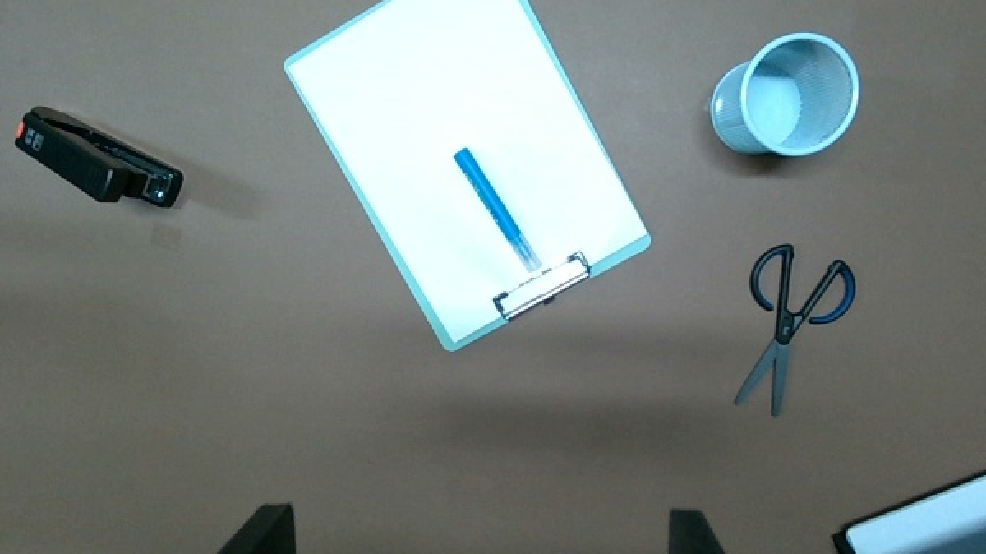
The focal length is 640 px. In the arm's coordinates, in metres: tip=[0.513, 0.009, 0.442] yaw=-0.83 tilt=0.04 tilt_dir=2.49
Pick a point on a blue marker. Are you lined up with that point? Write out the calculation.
Blue marker: at (465, 158)
Spot straight below the gripper: (530, 300)
Offset right in the picture ≈ -0.055 m
Offset up in the picture ≈ 0.131 m
Picture right, in the arm's axes = (cos(yaw), sin(yaw)) = (cos(-0.83), sin(-0.83)) = (0.675, -0.738)
Picture up, in the arm's axes = (-sin(yaw), cos(yaw)) = (0.738, 0.675)
Move = offset right × picture right + offset up × picture up = -0.055 × (0.675, -0.738) + 0.131 × (0.738, 0.675) = (0.060, 0.129) m
Target = tip + move = (0.513, 0.009) + (0.060, 0.129) = (0.573, 0.138) m
Distance to move = √(0.060² + 0.129²) = 0.142 m
Lined up (within 0.02 m)? 0.142 ≥ 0.02, so no
